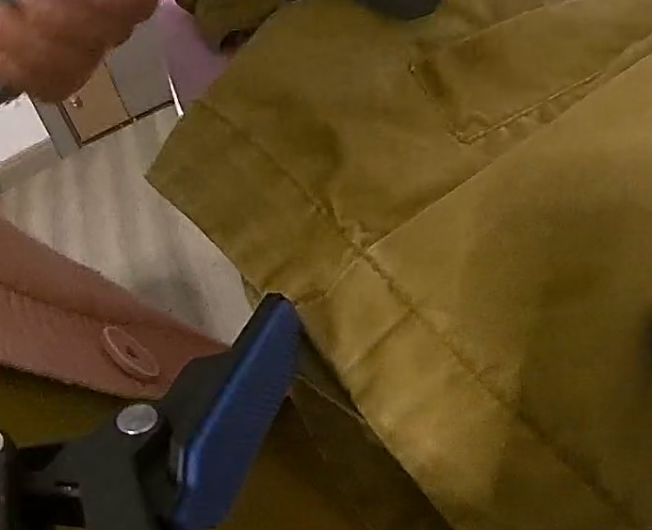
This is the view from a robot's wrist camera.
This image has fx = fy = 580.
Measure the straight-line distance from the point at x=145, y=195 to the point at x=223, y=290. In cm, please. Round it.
43cm
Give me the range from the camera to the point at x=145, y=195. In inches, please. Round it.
60in
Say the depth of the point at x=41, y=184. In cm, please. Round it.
167cm
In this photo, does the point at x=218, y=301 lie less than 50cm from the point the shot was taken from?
no
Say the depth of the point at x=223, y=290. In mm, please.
1277mm
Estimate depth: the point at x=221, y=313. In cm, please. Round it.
124cm
